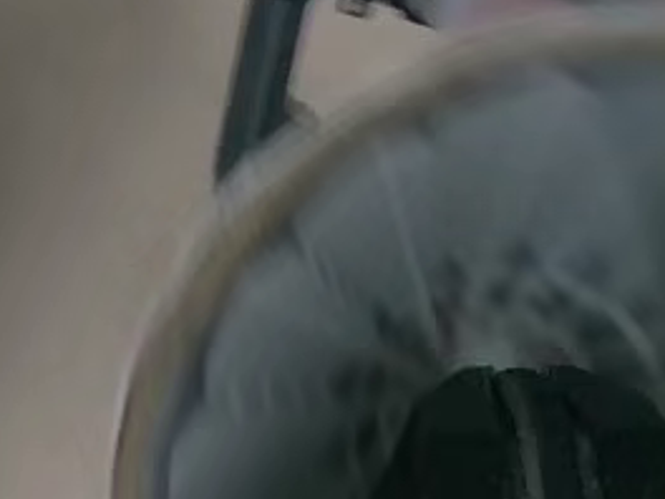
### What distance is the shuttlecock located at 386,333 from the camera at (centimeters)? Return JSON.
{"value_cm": 9.4}

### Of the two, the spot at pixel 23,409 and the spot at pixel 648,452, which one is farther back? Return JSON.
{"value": "spot at pixel 23,409"}

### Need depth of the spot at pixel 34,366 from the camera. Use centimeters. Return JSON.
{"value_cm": 21.7}

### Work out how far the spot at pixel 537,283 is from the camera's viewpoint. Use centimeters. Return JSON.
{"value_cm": 9.7}

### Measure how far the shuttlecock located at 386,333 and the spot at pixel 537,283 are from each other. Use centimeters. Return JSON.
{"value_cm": 1.6}

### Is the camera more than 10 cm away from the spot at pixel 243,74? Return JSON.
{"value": true}

